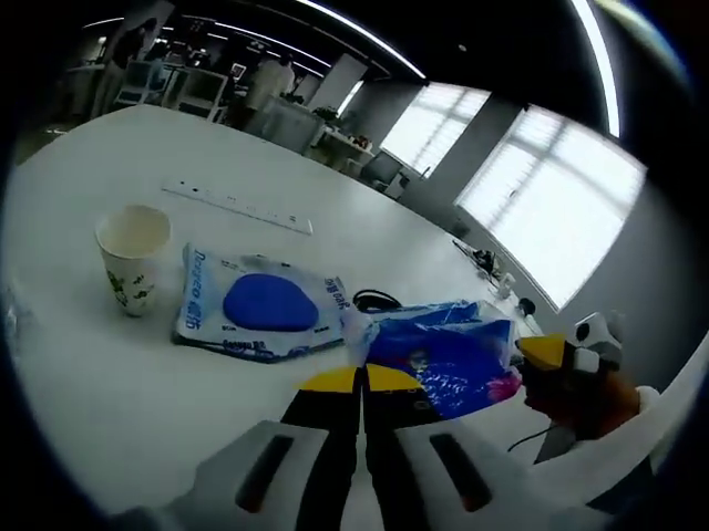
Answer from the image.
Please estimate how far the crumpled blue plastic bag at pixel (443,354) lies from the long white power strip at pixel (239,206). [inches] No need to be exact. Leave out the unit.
15

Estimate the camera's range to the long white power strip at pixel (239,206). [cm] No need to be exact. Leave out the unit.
36

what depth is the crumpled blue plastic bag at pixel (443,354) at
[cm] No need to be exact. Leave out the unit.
16

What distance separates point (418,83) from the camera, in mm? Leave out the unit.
3671

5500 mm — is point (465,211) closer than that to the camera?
Yep

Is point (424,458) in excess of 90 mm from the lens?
Nope

